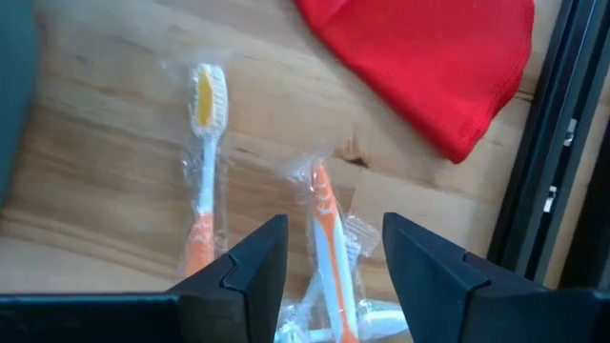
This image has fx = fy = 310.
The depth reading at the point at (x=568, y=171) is sixteen centimetres.
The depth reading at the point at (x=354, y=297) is sixteen centimetres.
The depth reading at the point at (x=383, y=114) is sixteen centimetres.
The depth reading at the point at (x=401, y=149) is sixteen centimetres.
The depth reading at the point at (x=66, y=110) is thirteen centimetres.
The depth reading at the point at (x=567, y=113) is sixteen centimetres.
